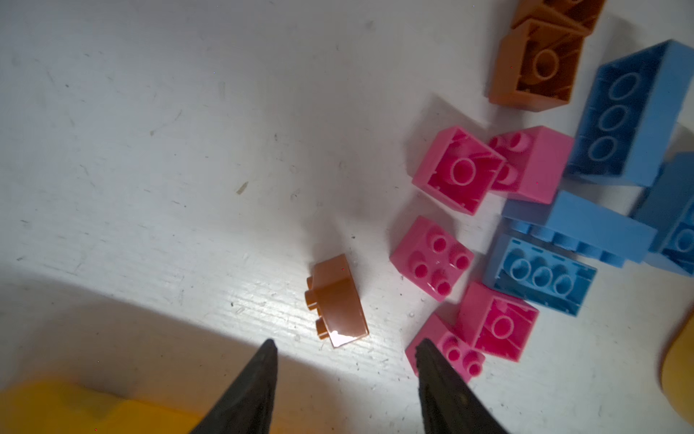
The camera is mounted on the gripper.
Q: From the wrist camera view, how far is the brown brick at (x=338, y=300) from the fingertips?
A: About 2.5 cm straight-line.
